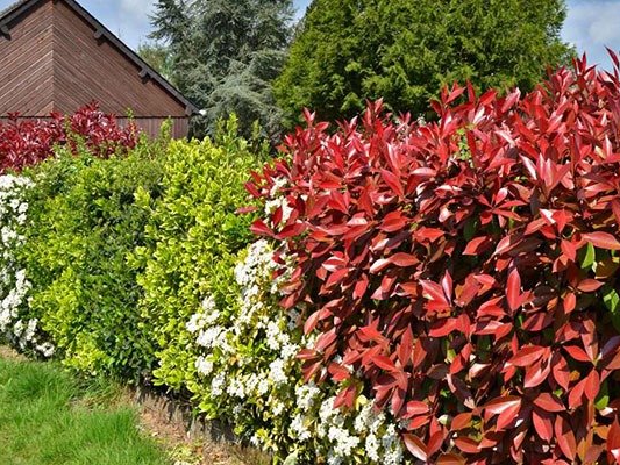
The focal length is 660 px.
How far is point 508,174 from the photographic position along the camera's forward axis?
6.31 ft

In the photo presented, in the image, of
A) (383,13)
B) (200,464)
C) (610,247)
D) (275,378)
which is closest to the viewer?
(610,247)

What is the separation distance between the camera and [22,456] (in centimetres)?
373

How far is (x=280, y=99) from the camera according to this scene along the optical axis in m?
23.0

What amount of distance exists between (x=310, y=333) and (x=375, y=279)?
1.77 feet

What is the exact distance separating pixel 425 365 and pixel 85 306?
10.6 feet

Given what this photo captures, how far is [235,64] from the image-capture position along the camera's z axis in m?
32.5

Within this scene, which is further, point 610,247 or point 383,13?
point 383,13

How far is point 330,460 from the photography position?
2.69 metres

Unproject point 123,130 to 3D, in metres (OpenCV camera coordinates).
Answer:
(-2.22, -1.22, 7.91)

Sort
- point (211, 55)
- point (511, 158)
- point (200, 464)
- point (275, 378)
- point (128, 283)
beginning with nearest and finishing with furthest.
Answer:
point (511, 158) < point (275, 378) < point (200, 464) < point (128, 283) < point (211, 55)

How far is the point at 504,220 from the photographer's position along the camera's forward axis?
1838mm

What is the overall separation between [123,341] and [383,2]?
1692cm

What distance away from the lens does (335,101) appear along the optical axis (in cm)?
2038

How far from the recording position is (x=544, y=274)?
1803mm

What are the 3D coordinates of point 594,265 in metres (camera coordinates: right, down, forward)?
(0.73, 0.09, 1.68)

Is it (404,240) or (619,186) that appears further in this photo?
(404,240)

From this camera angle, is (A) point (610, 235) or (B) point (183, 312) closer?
(A) point (610, 235)

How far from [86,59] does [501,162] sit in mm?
25433

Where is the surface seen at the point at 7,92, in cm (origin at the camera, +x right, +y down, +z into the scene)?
(-1074, -498, 2356)

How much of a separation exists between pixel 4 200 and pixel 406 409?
5055 mm

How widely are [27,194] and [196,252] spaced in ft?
9.25

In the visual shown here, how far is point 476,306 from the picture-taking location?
1.94 metres
